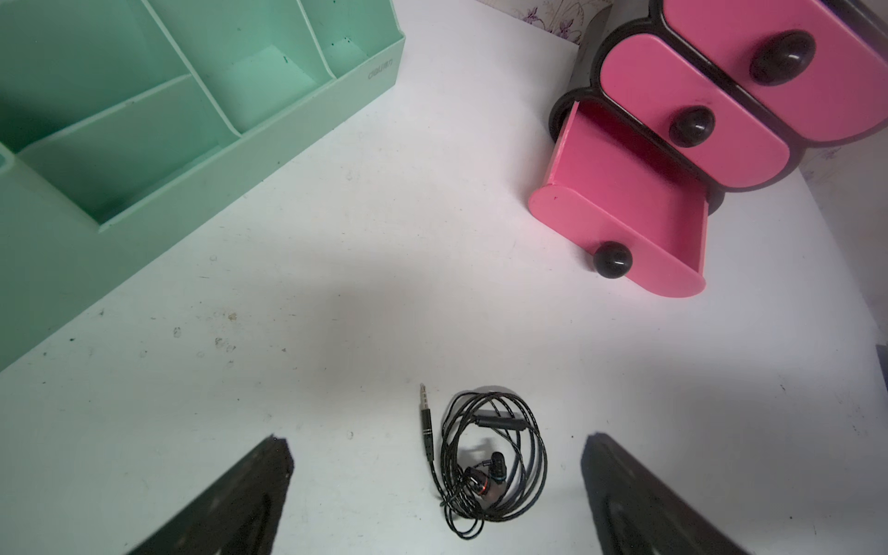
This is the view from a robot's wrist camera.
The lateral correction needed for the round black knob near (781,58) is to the right.
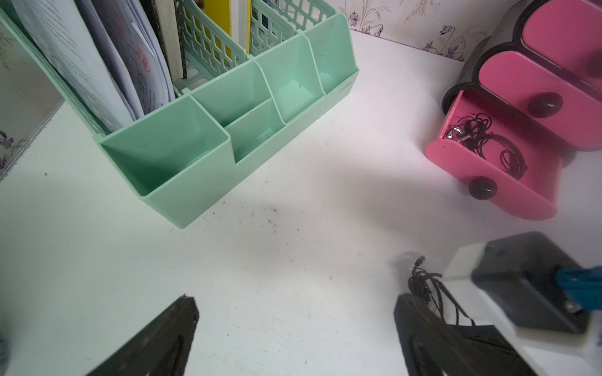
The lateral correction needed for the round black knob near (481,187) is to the right.
